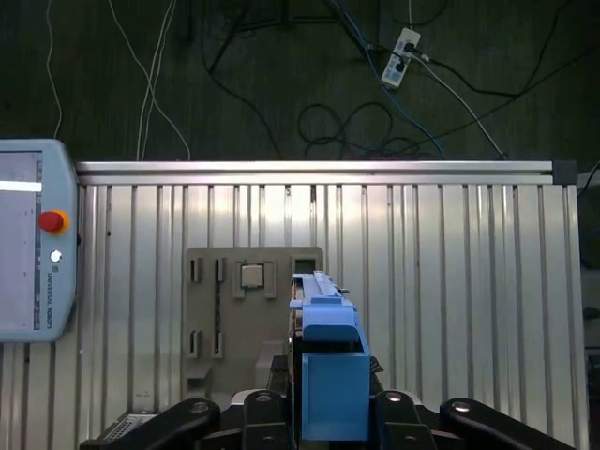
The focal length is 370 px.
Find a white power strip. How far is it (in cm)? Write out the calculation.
Position in the image: (392, 77)
Edges: (388, 85), (412, 31)
Span in pixels = sqrt((412 - 388)**2 + (85 - 31)**2) = 59 px
Real span ~ 23.7 cm
Distance from the camera = focal length * real span / span in pixels = 370 * 23.7 / 59 = 148.6 cm
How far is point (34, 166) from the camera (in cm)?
54.4
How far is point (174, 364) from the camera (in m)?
0.564
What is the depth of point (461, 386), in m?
0.565
